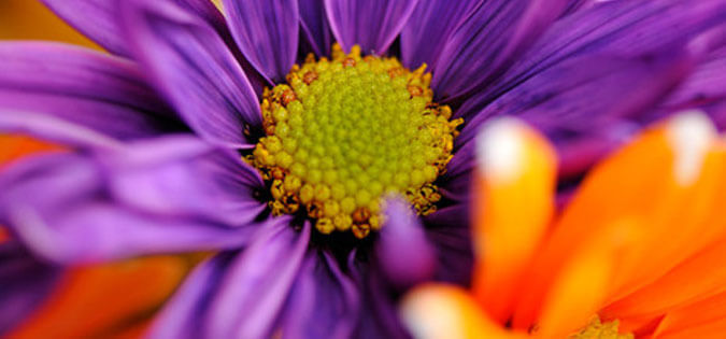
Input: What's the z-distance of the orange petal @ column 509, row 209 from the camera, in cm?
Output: about 6.4 cm
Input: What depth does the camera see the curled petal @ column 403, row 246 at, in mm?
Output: about 67 mm
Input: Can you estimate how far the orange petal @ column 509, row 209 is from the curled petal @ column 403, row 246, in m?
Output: about 0.007 m
